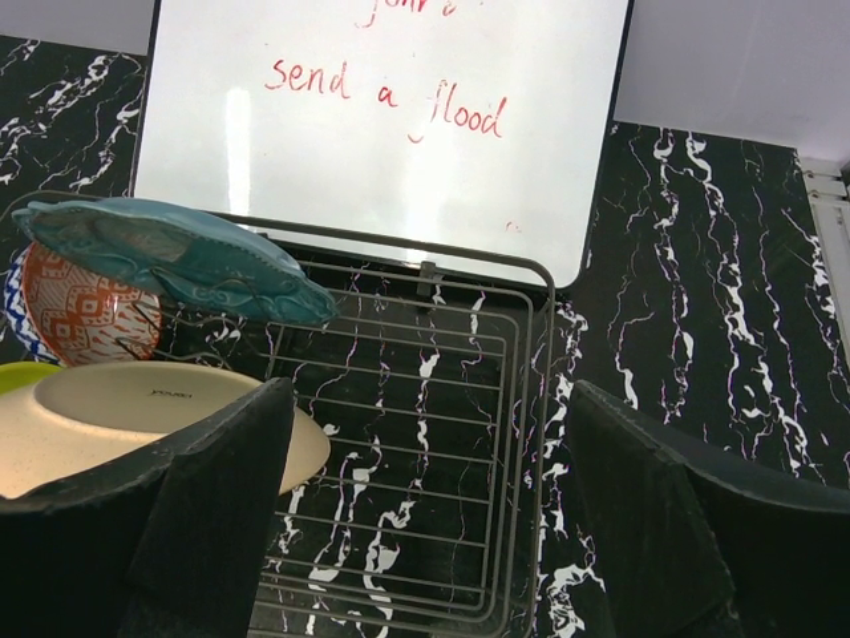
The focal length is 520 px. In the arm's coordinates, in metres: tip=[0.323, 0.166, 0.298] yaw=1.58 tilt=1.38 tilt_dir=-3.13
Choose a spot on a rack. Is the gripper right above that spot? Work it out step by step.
Rack: at (412, 534)
Spot straight below the gripper: (425, 529)
Offset right in the image ≈ -0.009 m
Offset up in the image ≈ -0.004 m
Image right, in the arm's axes = (cos(yaw), sin(yaw)) = (cos(1.58), sin(1.58)) = (-0.009, 1.000)
Image up, in the arm's axes = (-sin(yaw), cos(yaw)) = (-1.000, -0.009)
Move = offset right × image right + offset up × image up = -0.009 × (-0.009, 1.000) + (-0.004) × (-1.000, -0.009) = (0.004, -0.009) m
New position = tip + move = (0.323, 0.166) + (0.004, -0.009) = (0.327, 0.157) m
Length of the move = √(0.004² + (-0.009)²) = 0.010 m
Lined up (within 0.02 m)? 0.010 < 0.02, so yes
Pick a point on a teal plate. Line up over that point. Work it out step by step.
Teal plate: at (181, 253)
Spot straight below the gripper: (425, 529)
Offset right in the image ≈ -0.176 m
Offset up in the image ≈ 0.172 m
Image right, in the arm's axes = (cos(yaw), sin(yaw)) = (cos(1.58), sin(1.58)) = (-0.009, 1.000)
Image up, in the arm's axes = (-sin(yaw), cos(yaw)) = (-1.000, -0.009)
Move = offset right × image right + offset up × image up = -0.176 × (-0.009, 1.000) + 0.172 × (-1.000, -0.009) = (-0.170, -0.178) m
New position = tip + move = (0.323, 0.166) + (-0.170, -0.178) = (0.153, -0.012) m
Length of the move = √((-0.170)² + (-0.178)²) = 0.246 m
Lined up to begin with (within 0.02 m)? 0.246 ≥ 0.02, so no
